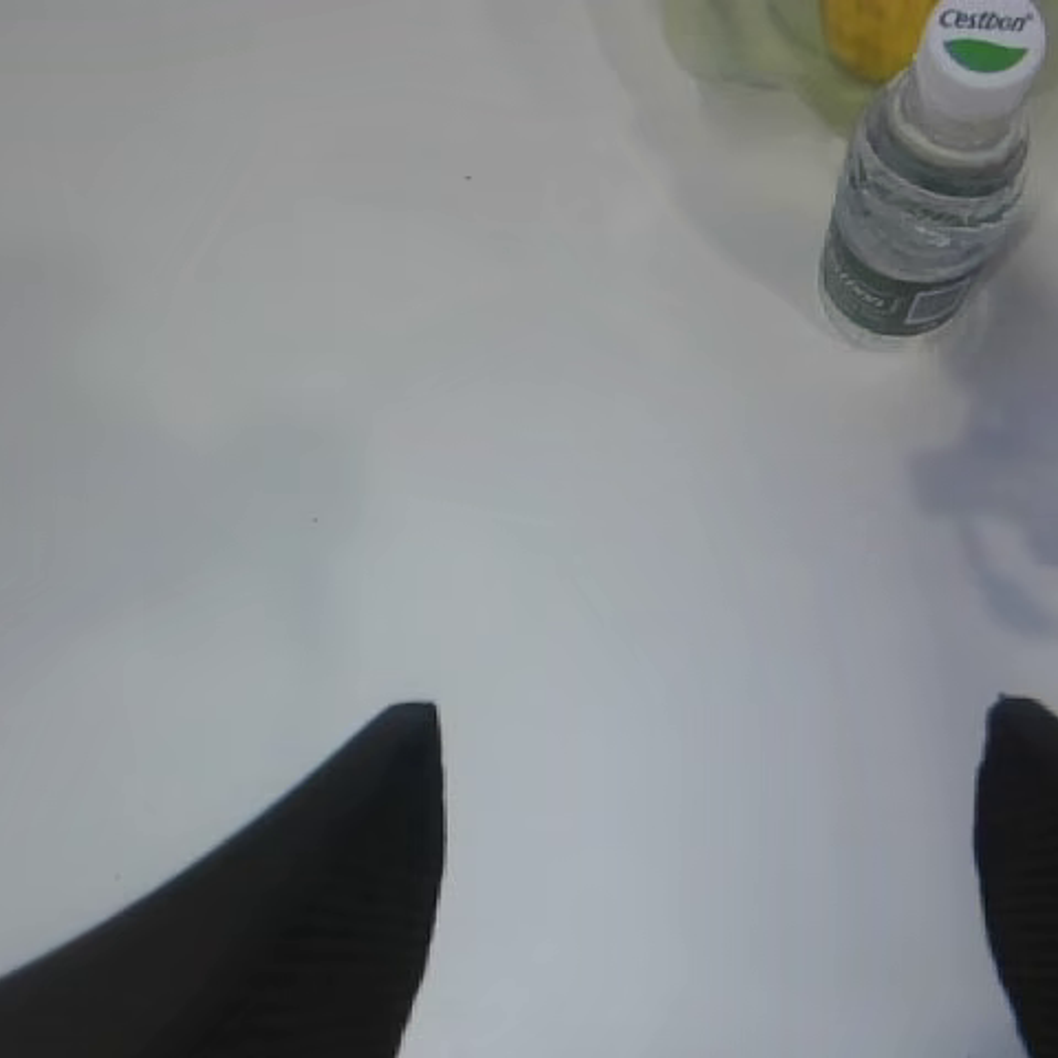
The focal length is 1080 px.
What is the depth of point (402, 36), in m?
0.50
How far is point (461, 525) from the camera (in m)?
0.45
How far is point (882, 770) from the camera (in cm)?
42.1
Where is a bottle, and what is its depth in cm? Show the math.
Position in the image: (924, 210)
Edges: (850, 150), (1022, 189)
Size in the image = √((1022 − 850)² + (189 − 150)²) = 176 px
True size ≈ 5.5 cm
Distance = focal length × true size ÷ size in the image = 1080 × 5.5 ÷ 176 = 33.8 cm
